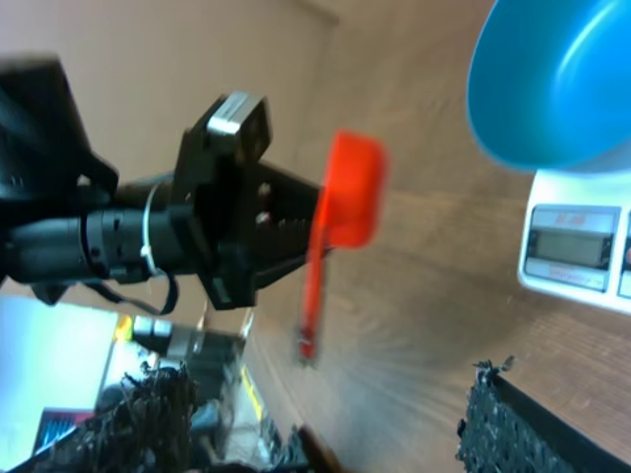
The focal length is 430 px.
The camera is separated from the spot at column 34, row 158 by 20.4 cm.
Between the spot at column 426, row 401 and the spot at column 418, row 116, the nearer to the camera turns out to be the spot at column 426, row 401.
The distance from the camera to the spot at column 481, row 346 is 36.1 cm.
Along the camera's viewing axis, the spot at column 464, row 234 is 41.2 cm out.
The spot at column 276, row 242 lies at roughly 22.6 cm from the camera.
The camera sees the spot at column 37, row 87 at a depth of 19.7 cm.
